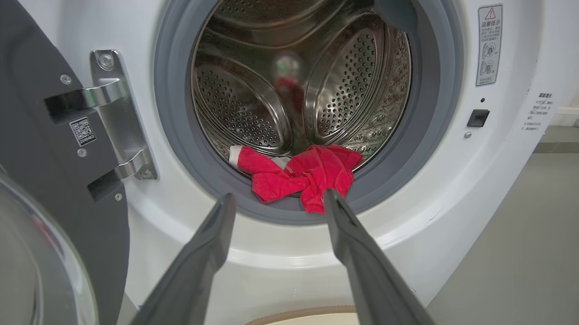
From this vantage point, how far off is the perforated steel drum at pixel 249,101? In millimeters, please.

about 516 millimeters

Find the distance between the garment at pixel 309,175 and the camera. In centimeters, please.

about 35 centimeters

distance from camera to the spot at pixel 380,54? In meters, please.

about 0.49 meters

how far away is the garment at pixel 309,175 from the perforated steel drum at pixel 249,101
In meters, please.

about 0.26 meters

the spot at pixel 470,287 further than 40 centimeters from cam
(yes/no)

yes

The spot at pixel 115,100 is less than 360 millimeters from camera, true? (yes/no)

yes

